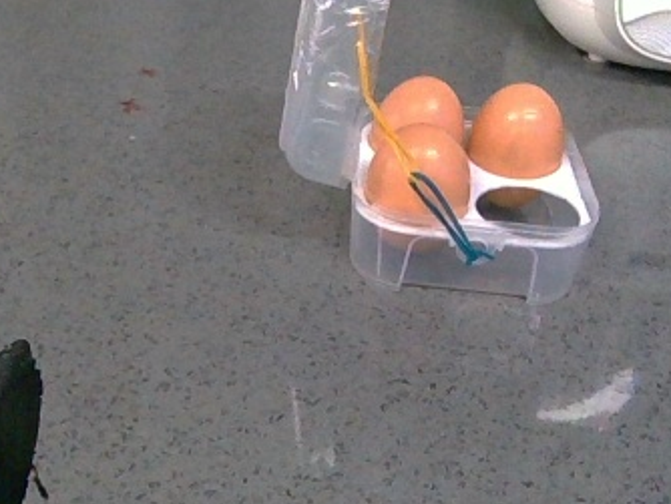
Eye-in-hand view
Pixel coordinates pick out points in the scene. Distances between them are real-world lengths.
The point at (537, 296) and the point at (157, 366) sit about 0.154 m from each other.
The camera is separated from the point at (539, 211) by 0.340 m.
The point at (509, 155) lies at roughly 0.339 m from the camera.
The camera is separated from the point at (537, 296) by 0.333 m.
